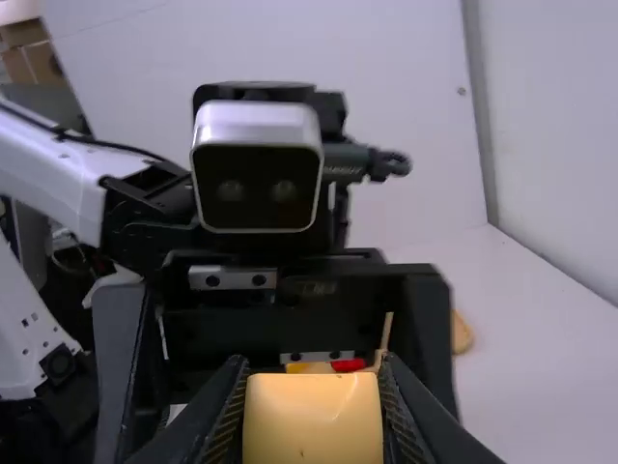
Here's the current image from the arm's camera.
Depth reading at the spot at pixel 204,189? Measure in mm. Reply in plain English.
Answer: Measured from the camera, the spot at pixel 204,189 is 119 millimetres away.
The block at 311,419 and the spot at pixel 221,199: which one is nearer to the camera? Reply in plain English.
Answer: In this photo, of the block at 311,419 and the spot at pixel 221,199, the one closer to the camera is the block at 311,419.
If you measured from the camera, would the spot at pixel 425,120 or the spot at pixel 498,336 be closer? Reply in plain English.
Answer: The spot at pixel 425,120 and the spot at pixel 498,336 differ in depth, and the closer of them is the spot at pixel 498,336.
Depth to the spot at pixel 510,242, please. Measure in mm. Reply in plain English.
Answer: From the lens, the spot at pixel 510,242 is about 780 millimetres away.
nearer the camera? the spot at pixel 518,226 or the spot at pixel 477,285
Reply in plain English.
Answer: The spot at pixel 518,226 and the spot at pixel 477,285 differ in depth, and the closer of them is the spot at pixel 477,285.
Please estimate how far the block at 311,419 lies from the spot at pixel 498,336. Measure in mm. Reply in plain English.
Answer: Going straight from the block at 311,419 to the spot at pixel 498,336 covers 543 millimetres.
